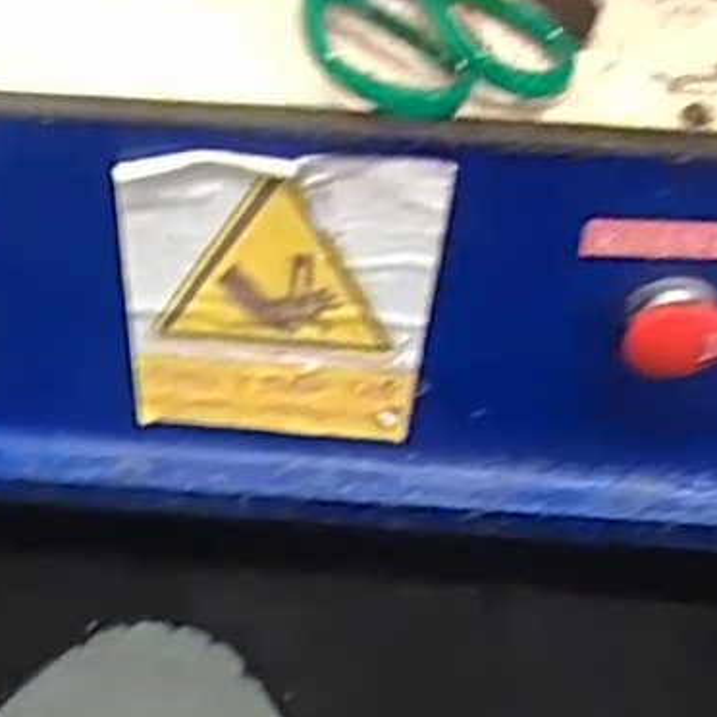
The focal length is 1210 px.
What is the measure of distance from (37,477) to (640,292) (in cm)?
29.1

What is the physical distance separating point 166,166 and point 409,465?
7.86 inches

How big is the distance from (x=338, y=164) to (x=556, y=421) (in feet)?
0.591

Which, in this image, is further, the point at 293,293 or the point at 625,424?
the point at 625,424

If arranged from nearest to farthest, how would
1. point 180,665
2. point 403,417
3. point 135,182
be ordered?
1. point 135,182
2. point 403,417
3. point 180,665

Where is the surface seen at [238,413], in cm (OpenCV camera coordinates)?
(-5.7, 2.6, 57.4)

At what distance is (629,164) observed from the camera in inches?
18.18

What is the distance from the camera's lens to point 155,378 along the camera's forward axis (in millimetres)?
559

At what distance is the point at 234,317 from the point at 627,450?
0.654ft

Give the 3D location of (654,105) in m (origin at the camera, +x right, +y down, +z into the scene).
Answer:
(0.113, -0.096, 0.492)

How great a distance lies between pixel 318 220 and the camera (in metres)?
0.483

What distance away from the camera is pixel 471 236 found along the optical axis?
48.8 centimetres

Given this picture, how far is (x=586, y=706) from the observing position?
0.646 meters

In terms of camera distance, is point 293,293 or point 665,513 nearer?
point 293,293

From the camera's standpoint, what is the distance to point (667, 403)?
0.566m

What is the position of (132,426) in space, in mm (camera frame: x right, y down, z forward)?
(-109, 33, 579)

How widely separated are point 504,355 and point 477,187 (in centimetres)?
9.8

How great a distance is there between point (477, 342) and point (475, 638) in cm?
20.8

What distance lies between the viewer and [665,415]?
571mm

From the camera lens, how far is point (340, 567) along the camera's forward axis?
0.683 metres

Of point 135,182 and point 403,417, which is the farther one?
point 403,417

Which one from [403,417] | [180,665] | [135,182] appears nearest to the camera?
[135,182]

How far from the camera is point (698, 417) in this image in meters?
0.571
